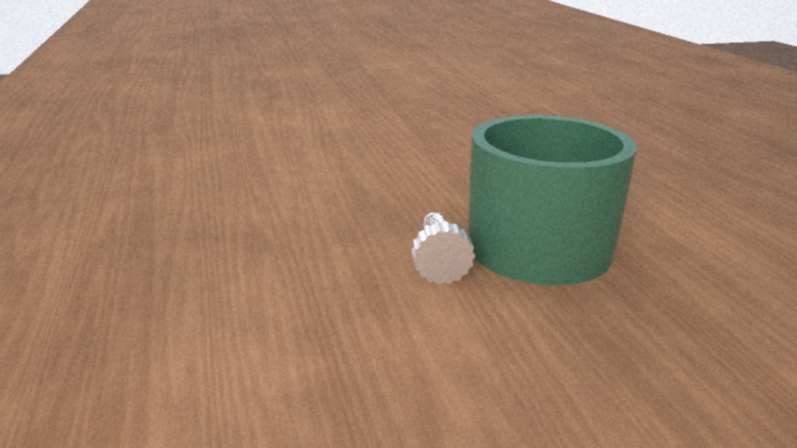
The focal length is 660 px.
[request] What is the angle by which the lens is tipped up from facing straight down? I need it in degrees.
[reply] 64
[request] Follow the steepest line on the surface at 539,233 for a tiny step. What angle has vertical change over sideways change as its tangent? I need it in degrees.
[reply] 88
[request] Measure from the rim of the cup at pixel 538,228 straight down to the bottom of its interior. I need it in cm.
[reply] 4.6
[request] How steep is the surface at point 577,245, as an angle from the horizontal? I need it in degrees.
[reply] 87
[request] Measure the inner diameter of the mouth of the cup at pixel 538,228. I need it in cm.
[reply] 5.5
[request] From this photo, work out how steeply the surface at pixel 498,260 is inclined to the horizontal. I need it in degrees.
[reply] 87
